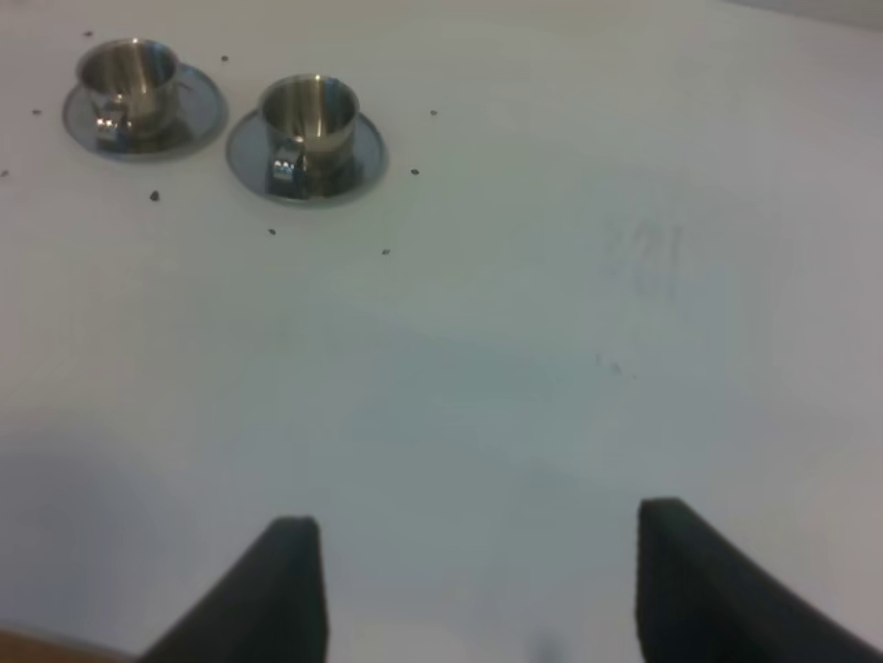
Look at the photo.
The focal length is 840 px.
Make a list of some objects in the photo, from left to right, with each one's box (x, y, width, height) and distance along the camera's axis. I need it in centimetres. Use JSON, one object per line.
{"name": "stainless steel saucer", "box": [63, 65, 165, 95], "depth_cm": 55.9}
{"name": "stainless steel cup", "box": [77, 39, 104, 103], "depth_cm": 54.2}
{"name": "stainless steel saucer", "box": [226, 110, 159, 93], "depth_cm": 54.1}
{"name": "stainless steel cup", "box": [258, 75, 101, 110], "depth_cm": 54.3}

